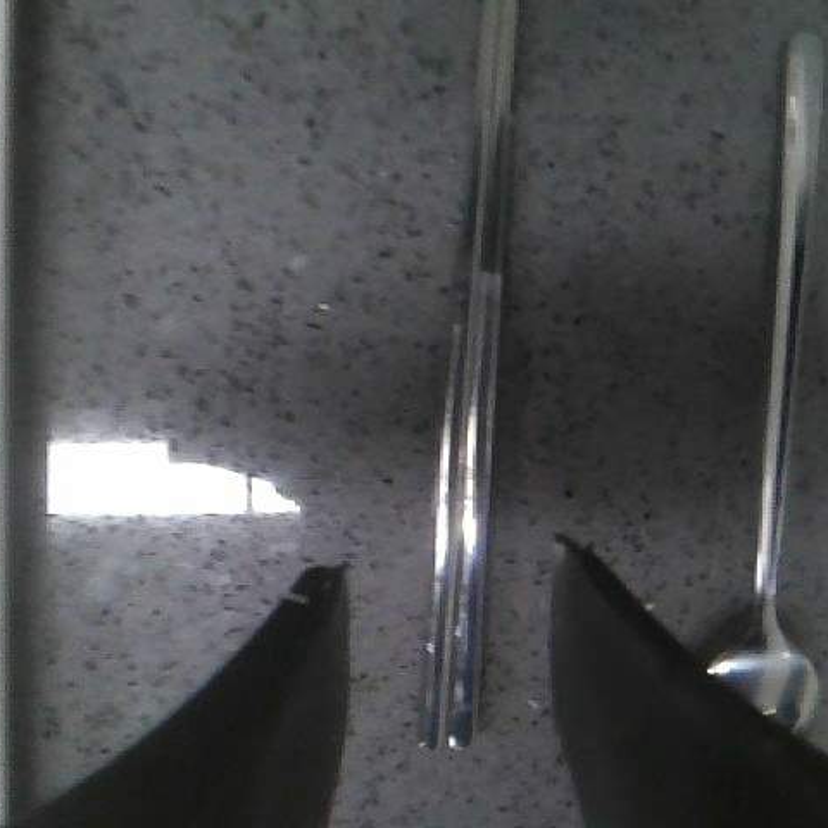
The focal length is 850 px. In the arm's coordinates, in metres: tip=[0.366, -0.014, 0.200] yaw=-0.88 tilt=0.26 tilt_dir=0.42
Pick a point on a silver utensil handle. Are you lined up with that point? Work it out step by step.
Silver utensil handle: pixel (802, 52)
Where the gripper would land: (432, 491)
Offset right in the picture ≈ 0.089 m
Offset up in the picture ≈ 0.099 m
Picture right, in the arm's axes = (cos(yaw), sin(yaw)) = (cos(-0.88), sin(-0.88)) = (0.637, -0.771)
Picture up, in the arm's axes = (-sin(yaw), cos(yaw)) = (0.771, 0.637)
Move = offset right * picture right + offset up * picture up = 0.089 * (0.637, -0.771) + 0.099 * (0.771, 0.637) = (0.133, -0.006) m
New position = tip + move = (0.366, -0.014) + (0.133, -0.006) = (0.499, -0.020) m
Distance to move = sqrt(0.133^2 + (-0.006)^2) = 0.133 m
Lined up (within 0.02 m)? 0.133 >= 0.02, so no
